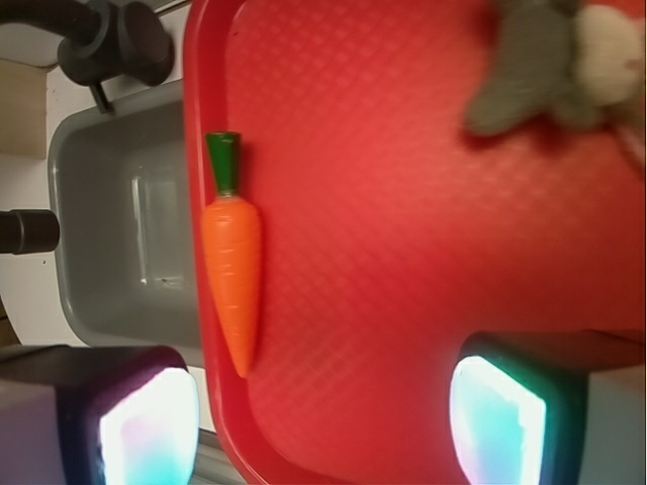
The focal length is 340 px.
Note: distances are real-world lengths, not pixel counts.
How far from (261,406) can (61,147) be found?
0.833 feet

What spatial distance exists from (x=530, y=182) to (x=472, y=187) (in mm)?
23

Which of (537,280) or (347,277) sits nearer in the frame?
(537,280)

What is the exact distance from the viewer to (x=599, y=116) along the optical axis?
104 millimetres

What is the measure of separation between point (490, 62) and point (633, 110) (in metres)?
0.058

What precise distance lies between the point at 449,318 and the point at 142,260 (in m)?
0.264

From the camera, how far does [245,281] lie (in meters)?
0.171

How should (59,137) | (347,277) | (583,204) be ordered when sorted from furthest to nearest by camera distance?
(59,137) → (347,277) → (583,204)

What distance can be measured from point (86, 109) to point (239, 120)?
14.9 cm

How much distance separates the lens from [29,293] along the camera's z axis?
1.071ft

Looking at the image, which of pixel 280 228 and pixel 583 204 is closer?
pixel 583 204

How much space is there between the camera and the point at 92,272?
27.8 centimetres

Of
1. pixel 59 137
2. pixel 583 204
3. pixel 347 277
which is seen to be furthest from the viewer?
pixel 59 137

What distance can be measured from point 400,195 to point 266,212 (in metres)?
0.072

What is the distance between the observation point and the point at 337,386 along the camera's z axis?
17.9 cm

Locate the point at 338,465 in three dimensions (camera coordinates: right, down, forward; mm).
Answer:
(17, 123, 183)

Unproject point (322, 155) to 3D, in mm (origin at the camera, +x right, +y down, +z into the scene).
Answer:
(8, -47, 169)

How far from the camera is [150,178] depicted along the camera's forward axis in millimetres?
286

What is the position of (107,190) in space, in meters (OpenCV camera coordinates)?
(-0.174, -0.049, 0.283)

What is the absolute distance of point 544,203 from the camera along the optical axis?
0.133m

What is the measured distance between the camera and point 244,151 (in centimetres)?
18.4

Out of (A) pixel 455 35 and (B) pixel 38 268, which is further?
(B) pixel 38 268

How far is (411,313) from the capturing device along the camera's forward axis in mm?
159
